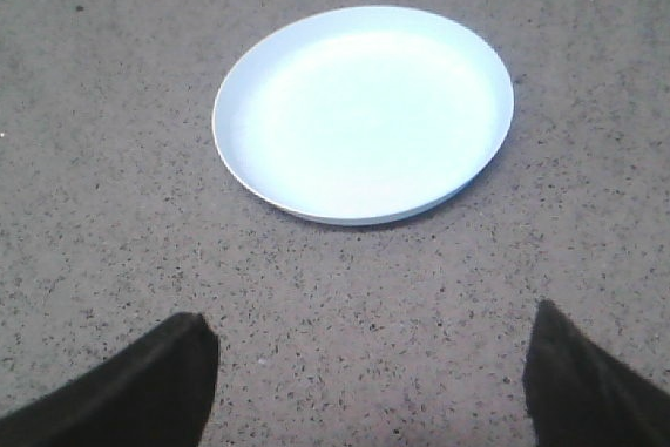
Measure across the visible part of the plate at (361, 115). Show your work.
Real span ≈ 18.2 cm
Edges: (212, 115), (512, 115)
Apparent span = 512 - 212 = 300 px
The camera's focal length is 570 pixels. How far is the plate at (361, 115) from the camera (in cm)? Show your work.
Distance = focal length · real span / apparent span = 570 · 18.2 / 300 = 34.6 cm
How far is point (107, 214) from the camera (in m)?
0.34
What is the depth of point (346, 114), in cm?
37.7
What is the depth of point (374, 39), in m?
0.41
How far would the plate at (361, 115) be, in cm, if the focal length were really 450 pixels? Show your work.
Distance = focal length · real span / apparent span = 450 · 18.2 / 300 = 27.3 cm
